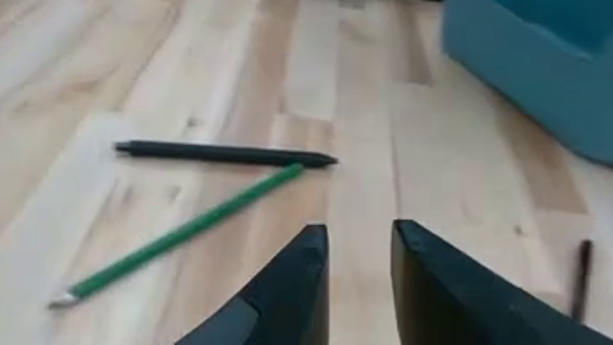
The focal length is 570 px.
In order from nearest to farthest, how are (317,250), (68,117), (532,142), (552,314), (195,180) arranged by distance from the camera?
(552,314) → (317,250) → (195,180) → (68,117) → (532,142)

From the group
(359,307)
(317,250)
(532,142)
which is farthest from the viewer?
(532,142)

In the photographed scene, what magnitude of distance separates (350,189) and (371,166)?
31 millimetres

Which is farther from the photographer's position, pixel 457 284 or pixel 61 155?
pixel 61 155

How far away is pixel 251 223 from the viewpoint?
335 millimetres

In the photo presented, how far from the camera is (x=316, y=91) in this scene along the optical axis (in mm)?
467

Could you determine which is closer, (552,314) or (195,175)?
(552,314)

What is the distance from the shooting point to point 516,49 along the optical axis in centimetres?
45.7

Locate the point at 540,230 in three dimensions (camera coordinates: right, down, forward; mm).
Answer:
(150, 37, 362)

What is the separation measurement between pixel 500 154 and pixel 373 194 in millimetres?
120

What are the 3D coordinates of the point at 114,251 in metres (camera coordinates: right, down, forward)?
(-0.104, 0.042, 0.305)

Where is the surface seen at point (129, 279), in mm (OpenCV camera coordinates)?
(-91, 55, 291)

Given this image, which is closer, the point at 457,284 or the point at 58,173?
the point at 457,284

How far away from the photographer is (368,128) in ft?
1.421

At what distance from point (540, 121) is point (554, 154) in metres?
0.035

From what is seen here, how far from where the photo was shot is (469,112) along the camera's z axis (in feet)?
1.547

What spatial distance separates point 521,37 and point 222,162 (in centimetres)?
25.9

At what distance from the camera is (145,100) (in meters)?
0.425

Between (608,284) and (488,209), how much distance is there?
0.082m

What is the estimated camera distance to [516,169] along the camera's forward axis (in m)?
0.414

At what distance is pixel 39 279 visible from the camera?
0.931ft

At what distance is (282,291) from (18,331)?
0.763 ft

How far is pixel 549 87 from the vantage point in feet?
1.423
